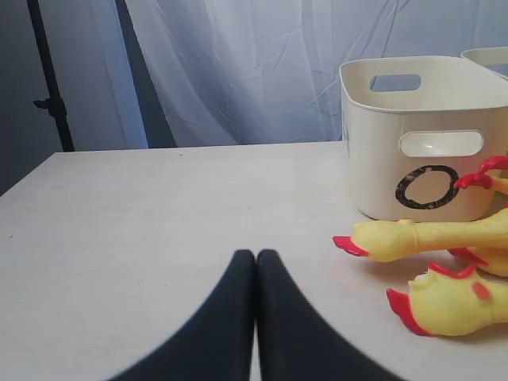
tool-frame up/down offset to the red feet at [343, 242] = Down 12.8 cm.
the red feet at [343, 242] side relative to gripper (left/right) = Right.
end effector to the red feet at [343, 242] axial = 23.5 cm.
